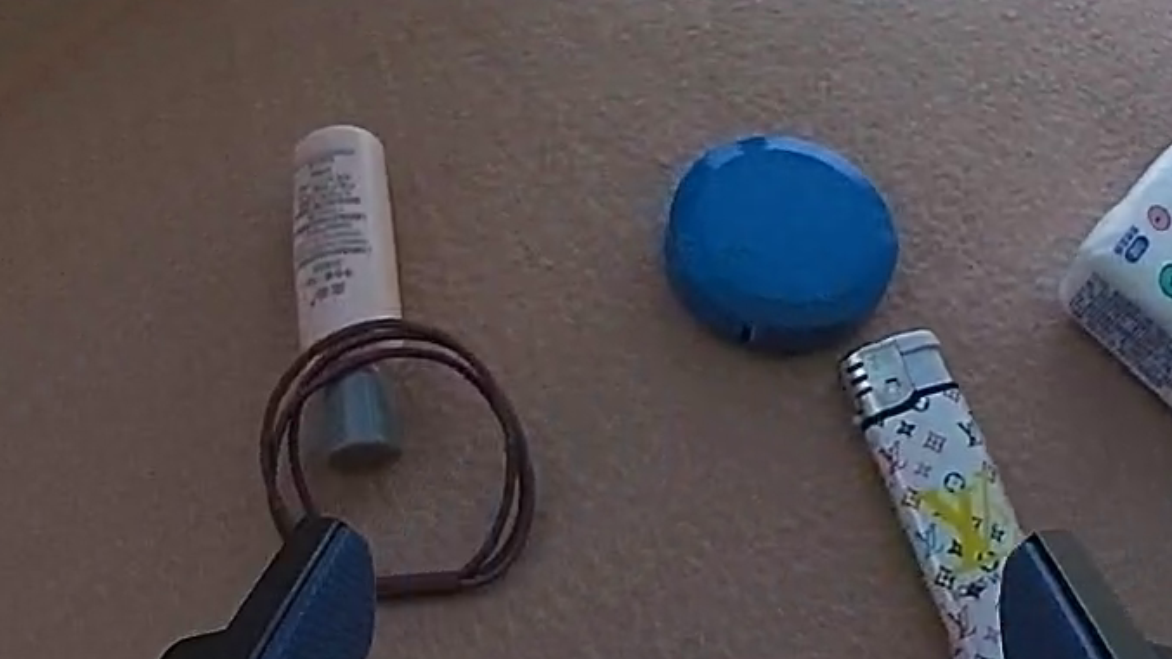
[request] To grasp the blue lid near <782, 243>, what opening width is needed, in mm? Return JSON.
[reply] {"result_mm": 48}
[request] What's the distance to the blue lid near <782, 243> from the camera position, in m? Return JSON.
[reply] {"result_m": 0.224}
